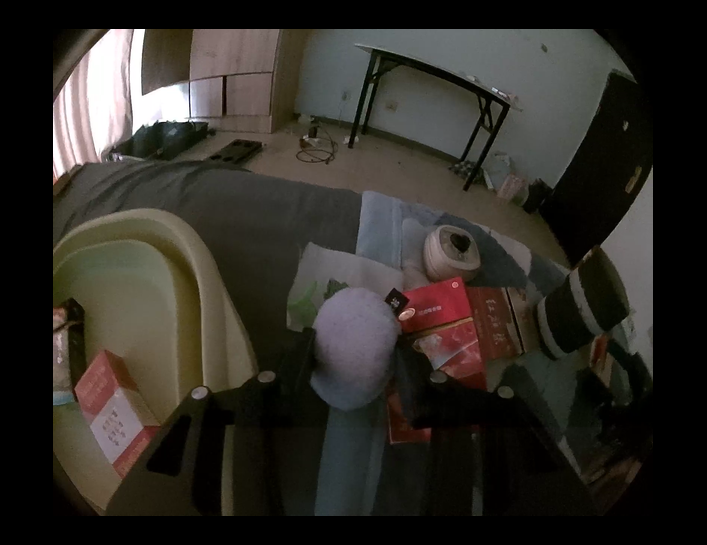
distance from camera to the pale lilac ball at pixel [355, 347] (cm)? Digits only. 10.1
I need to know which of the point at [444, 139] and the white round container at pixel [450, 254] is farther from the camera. point at [444, 139]
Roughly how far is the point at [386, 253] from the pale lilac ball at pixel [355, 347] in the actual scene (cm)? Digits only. 10.1
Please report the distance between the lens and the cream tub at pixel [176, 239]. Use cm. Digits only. 12.6
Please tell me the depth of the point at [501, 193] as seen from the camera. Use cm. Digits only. 152.6
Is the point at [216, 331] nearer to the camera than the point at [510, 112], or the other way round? point at [216, 331]
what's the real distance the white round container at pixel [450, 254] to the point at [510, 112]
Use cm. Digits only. 200.5
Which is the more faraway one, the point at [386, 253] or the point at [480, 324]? point at [386, 253]
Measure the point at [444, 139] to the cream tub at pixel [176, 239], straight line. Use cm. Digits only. 204.1
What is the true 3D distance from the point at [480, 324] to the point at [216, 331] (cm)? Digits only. 16.5
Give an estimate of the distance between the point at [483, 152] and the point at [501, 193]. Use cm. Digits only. 53.7
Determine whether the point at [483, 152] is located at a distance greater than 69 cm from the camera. yes
